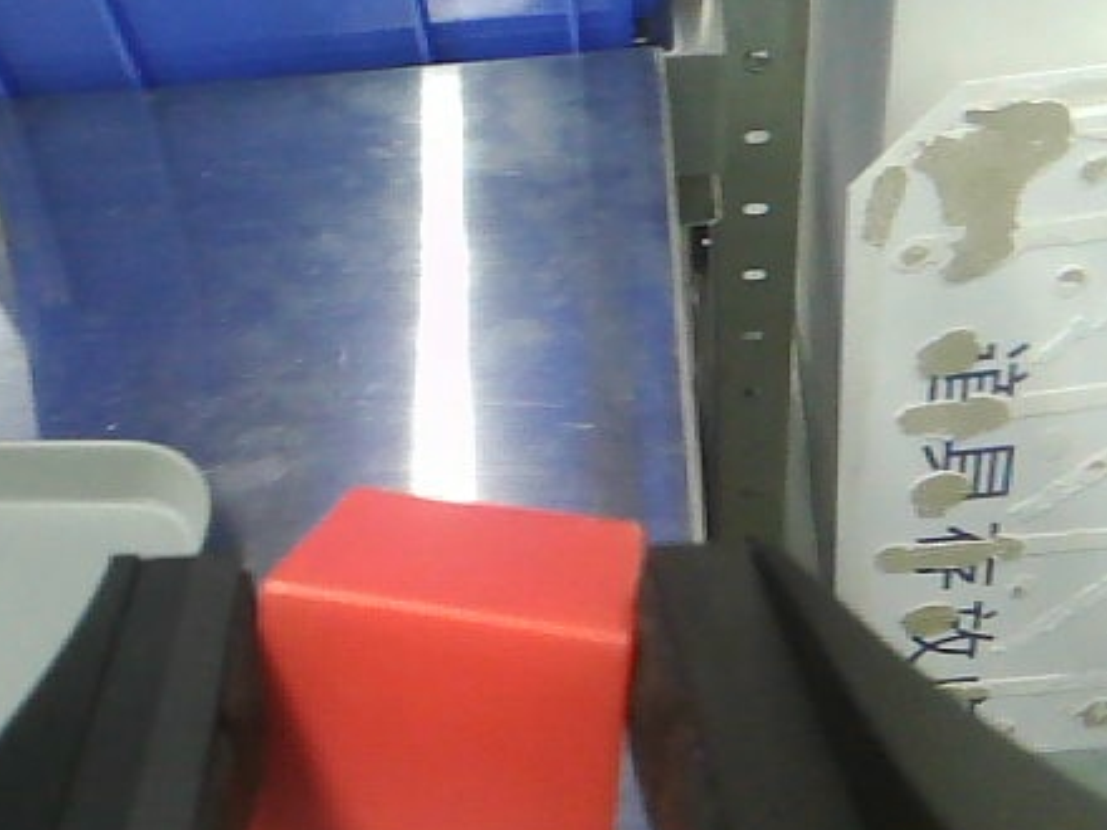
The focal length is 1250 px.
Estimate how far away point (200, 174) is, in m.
0.494
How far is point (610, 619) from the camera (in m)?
0.104
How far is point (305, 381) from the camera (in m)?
0.391
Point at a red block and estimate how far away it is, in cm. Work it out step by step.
Pixel: (446, 640)
Edge pixels: (269, 706), (619, 743)
Size in the image = √((619 − 269)² + (743 − 706)²) = 352 px
Real size ≈ 3.0 cm
Depth = focal length × real size / size in the image = 1250 × 3.0 / 352 = 10.7 cm
